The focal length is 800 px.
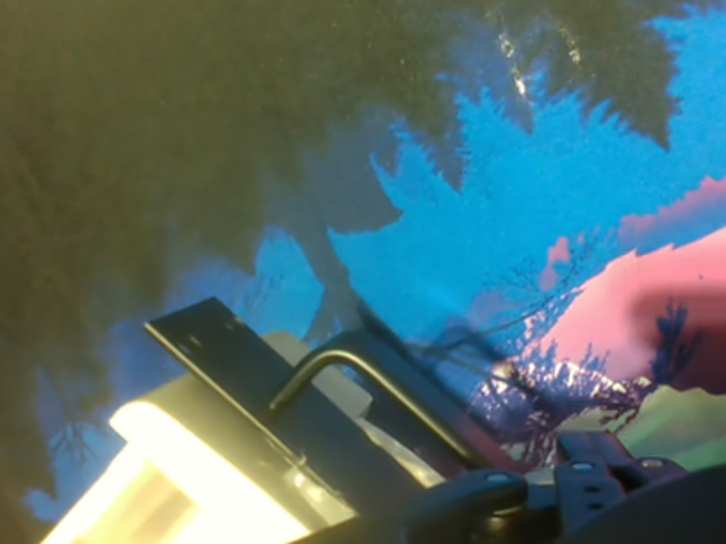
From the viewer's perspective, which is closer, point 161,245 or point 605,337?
point 605,337

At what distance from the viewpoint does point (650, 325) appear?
33.9cm

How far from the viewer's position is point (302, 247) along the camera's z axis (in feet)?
1.24

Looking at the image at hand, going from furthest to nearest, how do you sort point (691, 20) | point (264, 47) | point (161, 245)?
point (161, 245) → point (264, 47) → point (691, 20)

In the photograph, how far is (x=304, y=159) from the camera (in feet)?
1.22

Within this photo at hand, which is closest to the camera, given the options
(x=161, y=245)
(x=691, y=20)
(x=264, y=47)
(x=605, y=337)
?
(x=691, y=20)

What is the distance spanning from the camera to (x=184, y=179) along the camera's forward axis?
0.39m

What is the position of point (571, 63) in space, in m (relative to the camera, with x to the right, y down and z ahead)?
(0.088, -0.088, 0.334)

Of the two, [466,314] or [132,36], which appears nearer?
[466,314]

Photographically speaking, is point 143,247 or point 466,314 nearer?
point 466,314

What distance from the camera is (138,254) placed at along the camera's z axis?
40.0 cm

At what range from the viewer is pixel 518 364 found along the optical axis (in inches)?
14.09

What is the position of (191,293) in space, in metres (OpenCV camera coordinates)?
(-0.081, 0.010, 0.396)

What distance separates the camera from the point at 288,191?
1.233 ft

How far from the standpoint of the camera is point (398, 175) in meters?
0.36

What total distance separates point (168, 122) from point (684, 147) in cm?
23.2

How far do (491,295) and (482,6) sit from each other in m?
0.12

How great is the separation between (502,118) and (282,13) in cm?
10.9

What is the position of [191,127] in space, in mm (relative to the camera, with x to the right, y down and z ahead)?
(-78, -67, 384)

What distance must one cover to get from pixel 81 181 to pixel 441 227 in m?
0.17

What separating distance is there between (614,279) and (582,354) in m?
0.04

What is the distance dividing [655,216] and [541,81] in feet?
0.25

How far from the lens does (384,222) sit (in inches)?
14.39
